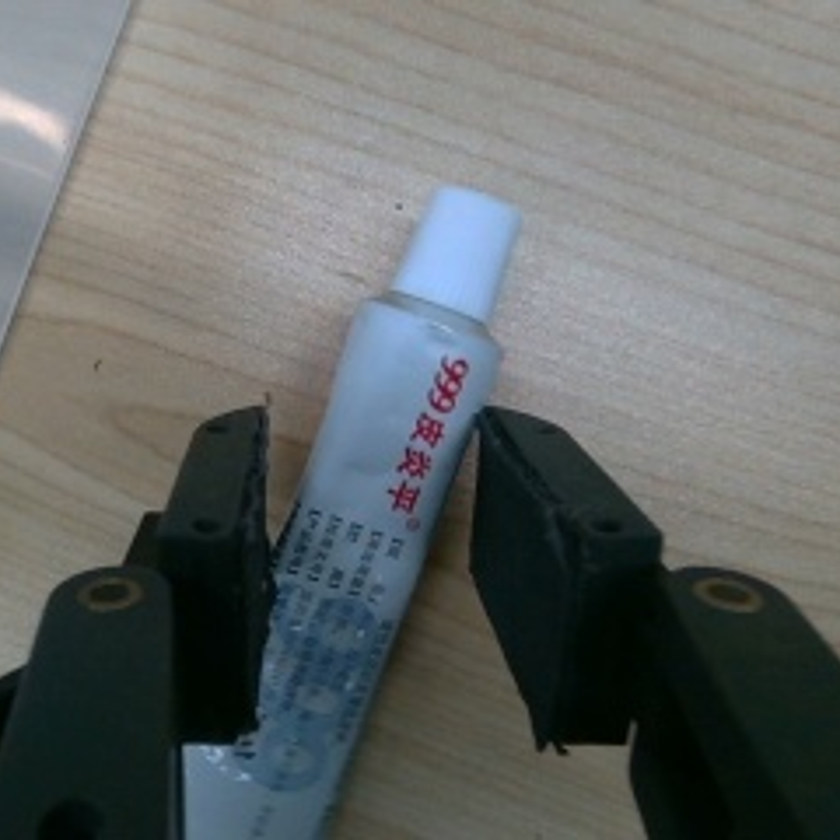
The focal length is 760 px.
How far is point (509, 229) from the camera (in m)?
0.101
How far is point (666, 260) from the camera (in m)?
0.118
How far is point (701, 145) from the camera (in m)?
0.117
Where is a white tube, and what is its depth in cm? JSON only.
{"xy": [393, 509], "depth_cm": 9.0}
